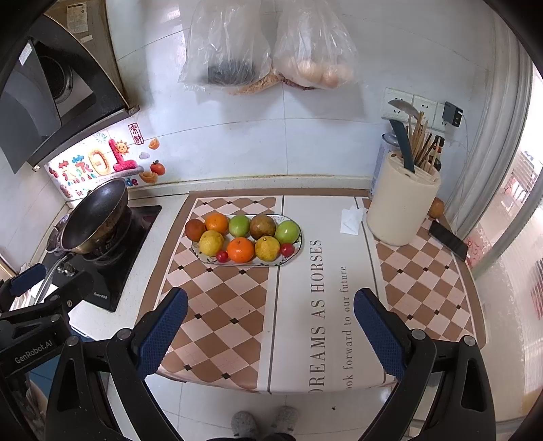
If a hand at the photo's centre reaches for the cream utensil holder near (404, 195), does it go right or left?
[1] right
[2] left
[1]
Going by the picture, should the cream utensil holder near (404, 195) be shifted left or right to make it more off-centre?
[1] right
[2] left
[1]
